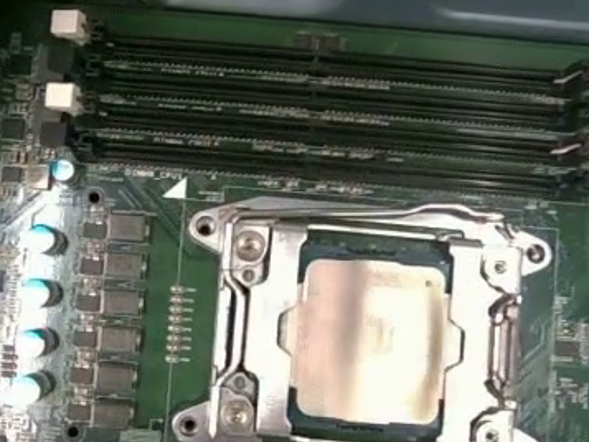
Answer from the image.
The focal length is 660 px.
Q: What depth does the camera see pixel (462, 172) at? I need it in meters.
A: 0.195 m
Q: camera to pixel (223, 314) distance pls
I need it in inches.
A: 7.0 in
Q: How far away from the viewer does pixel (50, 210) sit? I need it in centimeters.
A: 17.8 cm
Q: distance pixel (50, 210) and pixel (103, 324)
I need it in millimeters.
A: 36 mm
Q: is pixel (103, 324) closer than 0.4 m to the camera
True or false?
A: true
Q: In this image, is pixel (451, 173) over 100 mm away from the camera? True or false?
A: true
